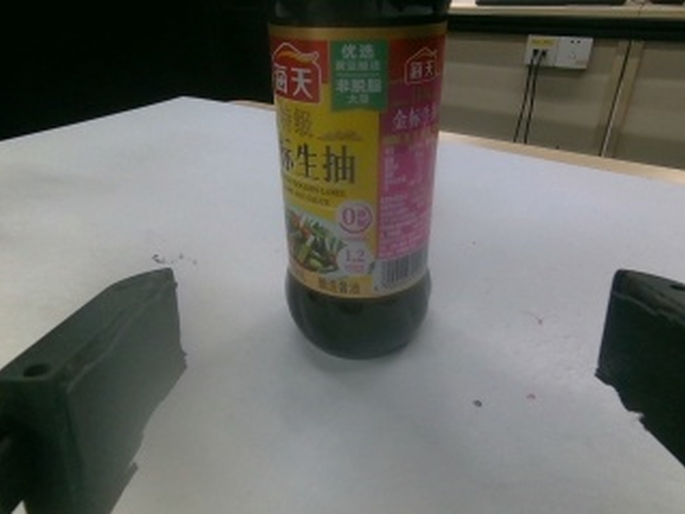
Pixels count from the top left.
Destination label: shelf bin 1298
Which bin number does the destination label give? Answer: Bin 1298
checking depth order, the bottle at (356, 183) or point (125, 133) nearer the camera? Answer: Closer: the bottle at (356, 183)
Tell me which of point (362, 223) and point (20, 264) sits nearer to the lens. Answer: Point (362, 223) is closer to the camera.
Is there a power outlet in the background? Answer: Yes, there is a white power outlet in the background at the upper right.
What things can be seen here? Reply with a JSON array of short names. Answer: ["soy sauce bottle", "white tabletop", "dark gripper jaws", "power outlet", "cables"]
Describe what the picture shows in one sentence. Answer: A dark bottle of soy sauce with a colourful label stands on a white table between two dark gripper jaws.
